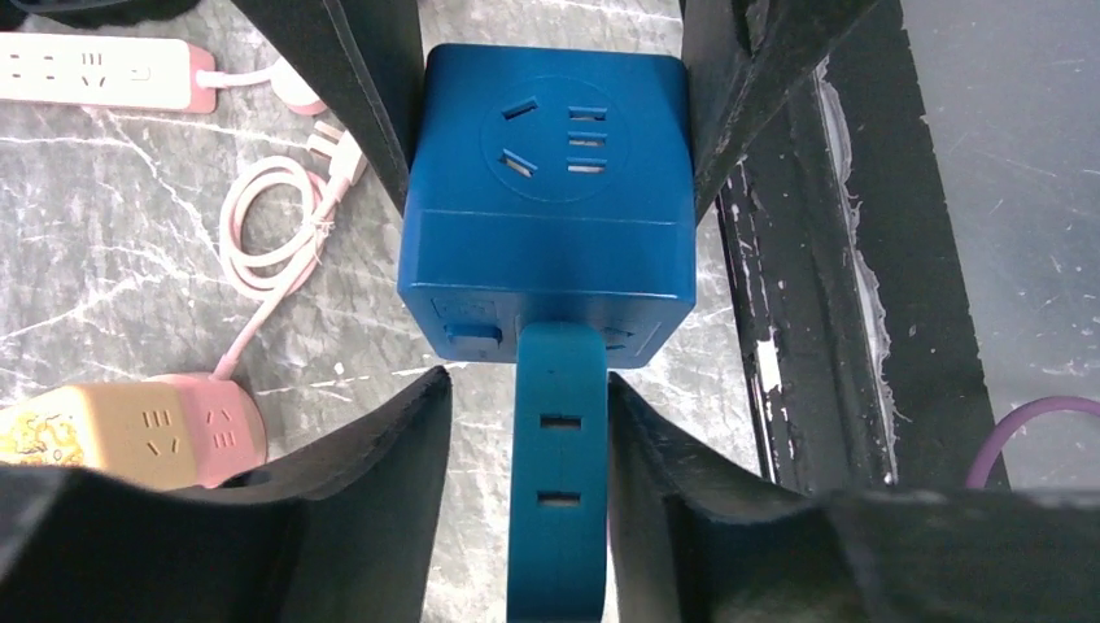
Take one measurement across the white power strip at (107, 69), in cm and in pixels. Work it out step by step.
Real span ~ 4.6 cm
Opposite edges: (106, 106), (109, 37)
Span in the image = sqrt((109 - 106)**2 + (106 - 37)**2) = 69 px
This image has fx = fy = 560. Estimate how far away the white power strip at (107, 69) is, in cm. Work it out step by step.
Depth = focal length * real span / span in the image = 560 * 4.6 / 69 = 37.3 cm
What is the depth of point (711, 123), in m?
0.107
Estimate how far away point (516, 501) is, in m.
0.093
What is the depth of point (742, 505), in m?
0.065
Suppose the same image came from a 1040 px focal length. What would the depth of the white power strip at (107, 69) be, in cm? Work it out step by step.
Depth = focal length * real span / span in the image = 1040 * 4.6 / 69 = 69.3 cm
